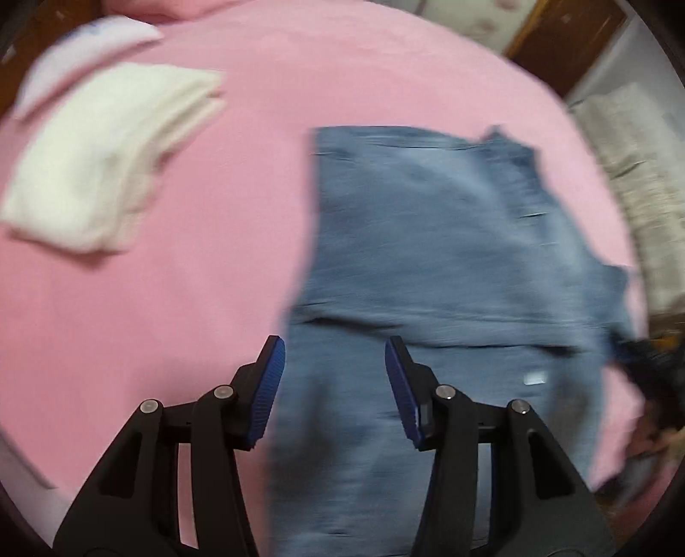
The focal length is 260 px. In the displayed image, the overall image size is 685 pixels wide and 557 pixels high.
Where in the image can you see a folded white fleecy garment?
(103,159)

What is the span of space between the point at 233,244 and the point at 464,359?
0.723 feet

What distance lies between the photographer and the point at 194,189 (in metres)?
0.24

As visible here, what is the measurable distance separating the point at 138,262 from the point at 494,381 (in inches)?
13.12

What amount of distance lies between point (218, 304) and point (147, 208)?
137mm

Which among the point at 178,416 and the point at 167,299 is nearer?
the point at 178,416

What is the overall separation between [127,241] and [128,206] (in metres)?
0.04

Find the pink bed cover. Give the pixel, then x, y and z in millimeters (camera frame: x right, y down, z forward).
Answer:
(193, 279), at (-132, 8, 214)

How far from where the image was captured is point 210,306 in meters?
0.21

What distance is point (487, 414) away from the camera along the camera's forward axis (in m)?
0.06

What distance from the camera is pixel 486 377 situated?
166 millimetres

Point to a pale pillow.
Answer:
(86, 47)

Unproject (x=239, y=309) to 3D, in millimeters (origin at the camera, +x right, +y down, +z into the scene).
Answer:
(-85, 34, 216)

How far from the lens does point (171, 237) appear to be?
0.22m

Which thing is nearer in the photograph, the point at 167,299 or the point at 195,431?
the point at 195,431

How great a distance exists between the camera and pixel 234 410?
0.216 ft

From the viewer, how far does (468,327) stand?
17.7cm

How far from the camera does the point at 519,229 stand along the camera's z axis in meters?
0.21

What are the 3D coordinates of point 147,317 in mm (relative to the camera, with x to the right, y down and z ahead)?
(-176, 43, 193)

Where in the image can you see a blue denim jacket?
(450, 240)
